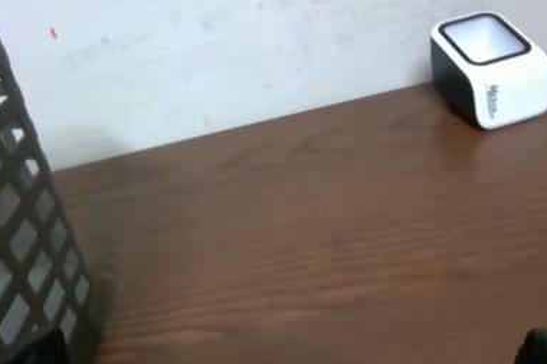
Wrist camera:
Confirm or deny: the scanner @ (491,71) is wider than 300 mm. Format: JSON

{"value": false}

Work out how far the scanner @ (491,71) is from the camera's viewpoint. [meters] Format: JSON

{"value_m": 0.451}

